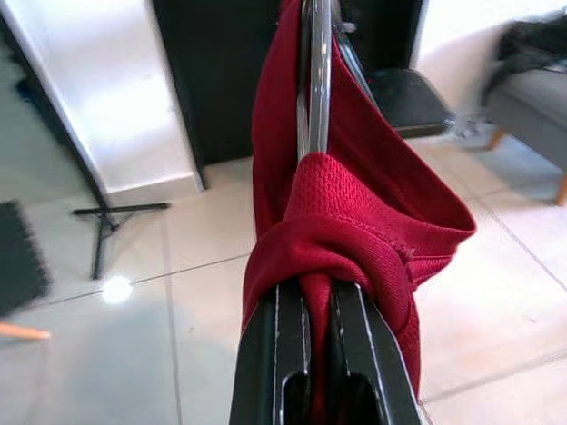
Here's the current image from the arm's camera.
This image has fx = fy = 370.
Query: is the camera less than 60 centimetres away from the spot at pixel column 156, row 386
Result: Nope
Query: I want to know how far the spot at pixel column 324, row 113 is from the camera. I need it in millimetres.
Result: Looks like 102 millimetres.
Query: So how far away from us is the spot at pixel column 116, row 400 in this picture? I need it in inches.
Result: 33.1 inches from the camera.
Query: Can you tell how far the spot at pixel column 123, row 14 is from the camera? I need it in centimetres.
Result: Approximately 89.2 centimetres.
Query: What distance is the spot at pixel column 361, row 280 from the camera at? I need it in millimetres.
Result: Around 77 millimetres.
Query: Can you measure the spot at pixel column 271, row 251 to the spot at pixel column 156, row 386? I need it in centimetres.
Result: Close to 92.2 centimetres.
